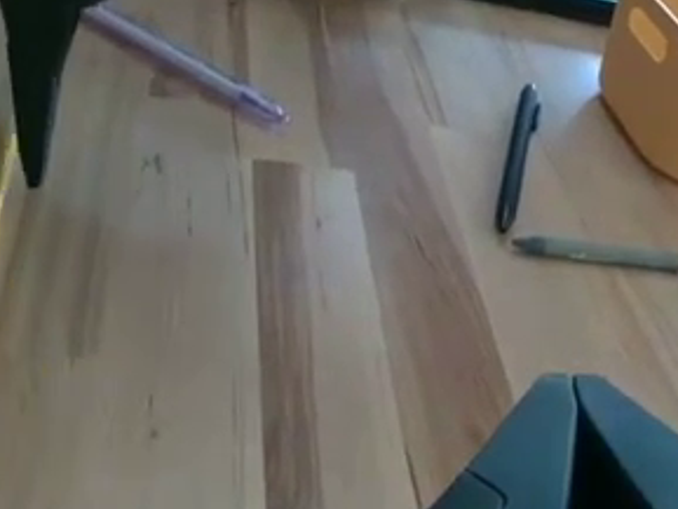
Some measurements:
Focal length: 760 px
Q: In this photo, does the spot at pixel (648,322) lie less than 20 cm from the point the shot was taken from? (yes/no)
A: No
